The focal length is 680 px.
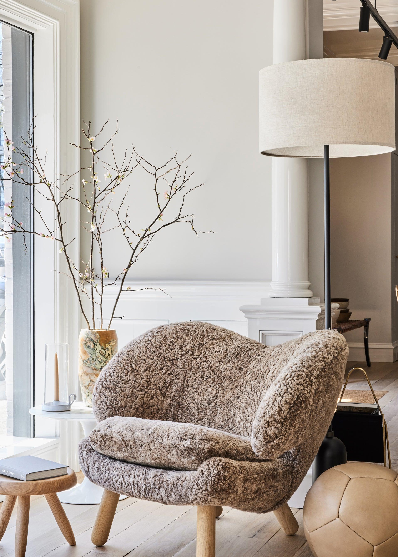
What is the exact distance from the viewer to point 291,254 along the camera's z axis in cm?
320

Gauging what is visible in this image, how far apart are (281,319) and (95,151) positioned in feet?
3.82

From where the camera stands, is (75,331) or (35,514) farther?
(75,331)

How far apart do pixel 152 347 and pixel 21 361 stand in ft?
3.42

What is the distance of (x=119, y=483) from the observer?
229 centimetres

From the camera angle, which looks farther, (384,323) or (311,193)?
(384,323)

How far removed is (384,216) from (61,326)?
4777 mm

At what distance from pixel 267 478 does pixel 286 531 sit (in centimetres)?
46

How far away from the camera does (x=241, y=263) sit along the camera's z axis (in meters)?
3.38

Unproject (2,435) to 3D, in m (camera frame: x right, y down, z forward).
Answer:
(-0.96, 0.77, 3.33)

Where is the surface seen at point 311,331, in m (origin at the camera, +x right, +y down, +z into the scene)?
(0.47, 0.22, 2.85)

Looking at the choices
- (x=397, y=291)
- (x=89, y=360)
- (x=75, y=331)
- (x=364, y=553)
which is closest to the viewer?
(x=364, y=553)

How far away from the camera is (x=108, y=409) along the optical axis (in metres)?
2.59

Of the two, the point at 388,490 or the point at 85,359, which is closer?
the point at 388,490

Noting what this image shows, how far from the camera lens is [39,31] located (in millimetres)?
3495

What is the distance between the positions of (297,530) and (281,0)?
2.34 m

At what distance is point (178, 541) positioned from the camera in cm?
255

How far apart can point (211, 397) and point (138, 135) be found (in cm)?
155

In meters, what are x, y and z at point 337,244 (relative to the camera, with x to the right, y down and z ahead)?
(1.55, -0.38, 7.59)

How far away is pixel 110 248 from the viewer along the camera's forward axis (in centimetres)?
363

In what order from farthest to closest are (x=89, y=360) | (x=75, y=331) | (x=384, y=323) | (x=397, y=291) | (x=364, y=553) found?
(x=384, y=323) → (x=397, y=291) → (x=75, y=331) → (x=89, y=360) → (x=364, y=553)

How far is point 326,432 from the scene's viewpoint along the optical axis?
253cm

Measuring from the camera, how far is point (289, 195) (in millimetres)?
3206
